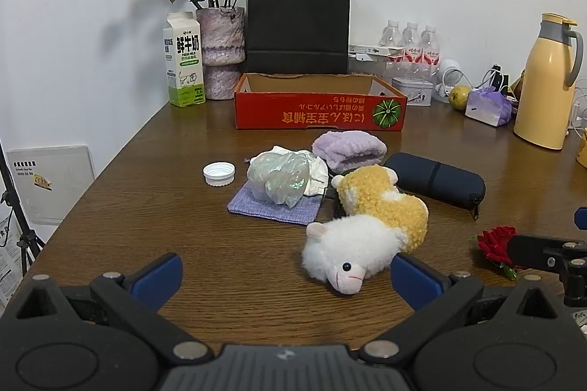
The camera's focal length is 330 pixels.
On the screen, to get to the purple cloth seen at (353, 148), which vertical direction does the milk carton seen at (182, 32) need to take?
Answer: down
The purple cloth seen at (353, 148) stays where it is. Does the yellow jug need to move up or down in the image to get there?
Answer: down
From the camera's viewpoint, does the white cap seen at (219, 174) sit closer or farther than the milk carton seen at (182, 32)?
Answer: closer
